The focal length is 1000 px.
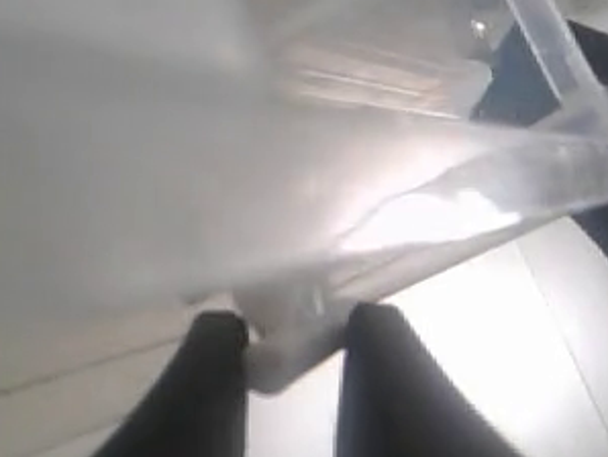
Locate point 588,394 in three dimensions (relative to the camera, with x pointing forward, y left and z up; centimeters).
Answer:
(91.5, -25.6, -14.9)

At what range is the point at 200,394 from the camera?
95mm

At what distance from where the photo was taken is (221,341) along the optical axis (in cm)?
10.7

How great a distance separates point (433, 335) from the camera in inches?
26.83

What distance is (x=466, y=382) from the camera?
27.25 inches

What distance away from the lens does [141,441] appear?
0.283 ft

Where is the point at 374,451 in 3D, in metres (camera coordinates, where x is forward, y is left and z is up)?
(0.091, -0.006, -0.020)

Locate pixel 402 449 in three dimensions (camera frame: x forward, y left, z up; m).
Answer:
(0.086, -0.008, -0.018)

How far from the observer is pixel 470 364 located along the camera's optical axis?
0.715m

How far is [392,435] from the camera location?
88 millimetres

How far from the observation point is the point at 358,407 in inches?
3.91

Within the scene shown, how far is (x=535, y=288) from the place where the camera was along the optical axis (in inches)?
36.79

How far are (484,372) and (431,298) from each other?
0.070 m
